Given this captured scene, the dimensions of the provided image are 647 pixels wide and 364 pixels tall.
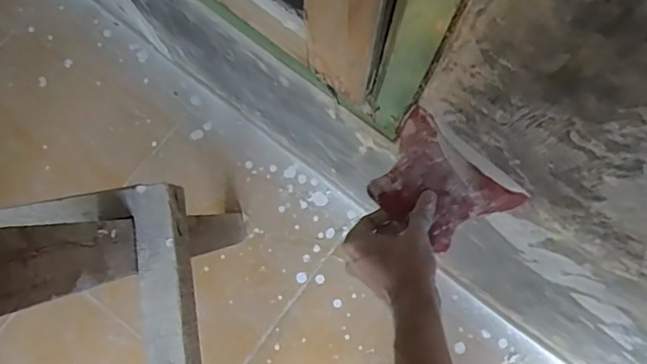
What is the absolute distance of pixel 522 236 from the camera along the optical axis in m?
0.55

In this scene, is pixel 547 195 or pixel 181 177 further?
pixel 181 177

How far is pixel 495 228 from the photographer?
23.22 inches

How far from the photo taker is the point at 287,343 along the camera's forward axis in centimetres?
99.6

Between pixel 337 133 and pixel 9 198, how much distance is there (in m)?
0.71

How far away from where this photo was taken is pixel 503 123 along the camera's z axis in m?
0.38

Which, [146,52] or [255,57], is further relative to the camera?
[146,52]

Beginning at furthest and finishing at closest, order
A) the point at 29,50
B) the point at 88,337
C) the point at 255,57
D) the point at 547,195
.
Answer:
the point at 29,50 > the point at 88,337 > the point at 255,57 > the point at 547,195

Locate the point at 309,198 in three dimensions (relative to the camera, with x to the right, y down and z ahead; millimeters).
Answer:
(-27, 32, 1044)

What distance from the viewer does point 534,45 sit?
28.1 centimetres

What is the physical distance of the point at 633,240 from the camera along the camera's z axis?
0.39 m

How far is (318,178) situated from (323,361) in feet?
1.13

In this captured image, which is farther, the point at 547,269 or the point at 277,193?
the point at 277,193

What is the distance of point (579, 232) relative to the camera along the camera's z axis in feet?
1.46

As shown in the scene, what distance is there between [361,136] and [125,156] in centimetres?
59.2

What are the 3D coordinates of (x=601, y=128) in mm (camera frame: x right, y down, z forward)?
(160, -31, 306)

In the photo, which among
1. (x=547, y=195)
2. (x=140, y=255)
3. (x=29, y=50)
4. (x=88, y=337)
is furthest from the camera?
(x=29, y=50)

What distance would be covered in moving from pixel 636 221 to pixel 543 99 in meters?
0.12

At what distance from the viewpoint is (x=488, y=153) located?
1.432 ft

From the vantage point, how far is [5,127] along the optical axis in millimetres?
1066

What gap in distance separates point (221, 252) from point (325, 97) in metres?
0.52

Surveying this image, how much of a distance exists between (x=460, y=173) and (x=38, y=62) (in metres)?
0.97

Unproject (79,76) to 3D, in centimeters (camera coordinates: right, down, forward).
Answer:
(-50.0, -21.7, 109.0)
